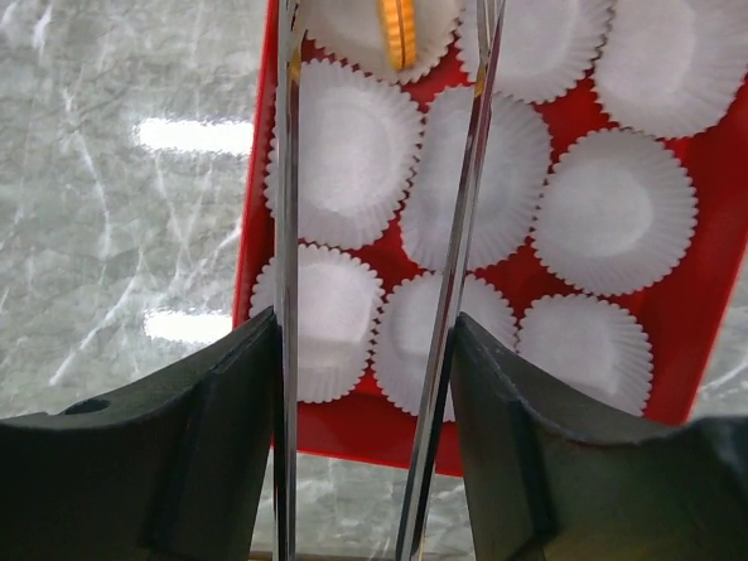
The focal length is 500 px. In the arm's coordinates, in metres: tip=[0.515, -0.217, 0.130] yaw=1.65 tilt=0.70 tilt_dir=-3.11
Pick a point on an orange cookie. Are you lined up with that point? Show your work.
Orange cookie: pixel (391, 8)
Spot straight below the gripper: (368, 268)
Error right in the image ≈ 0.009 m
Error up in the image ≈ 0.110 m
Image right, in the arm's axes = (cos(yaw), sin(yaw)) = (cos(1.65), sin(1.65)) = (-0.079, 0.997)
Image up, in the arm's axes = (-sin(yaw), cos(yaw)) = (-0.997, -0.079)
Move = error right * image right + error up * image up = 0.009 * (-0.079, 0.997) + 0.110 * (-0.997, -0.079) = (-0.110, 0.000) m
Goal = tip + move = (0.515, -0.217) + (-0.110, 0.000) = (0.405, -0.217) m
Length of the move = sqrt((-0.110)^2 + 0.000^2) = 0.110 m
Lined up (within 0.02 m)? 0.110 >= 0.02, so no
